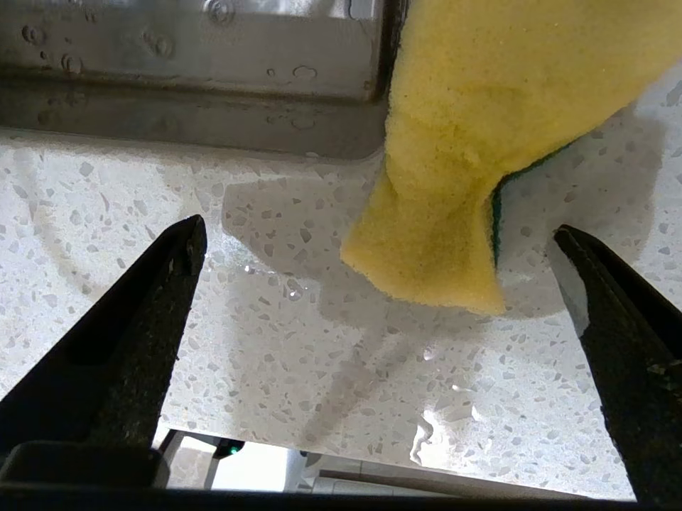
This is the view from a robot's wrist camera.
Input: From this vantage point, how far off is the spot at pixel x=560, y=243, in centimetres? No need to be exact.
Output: around 12 cm
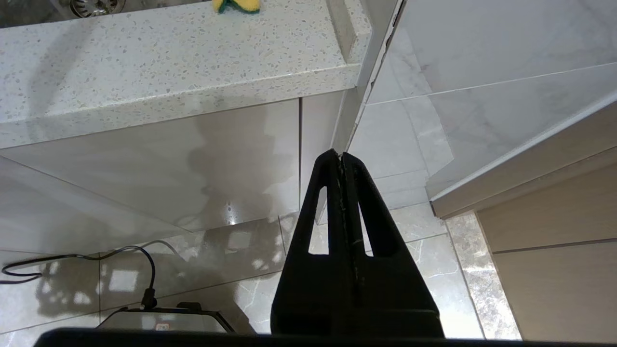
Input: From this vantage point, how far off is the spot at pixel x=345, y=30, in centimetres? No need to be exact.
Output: around 26 cm
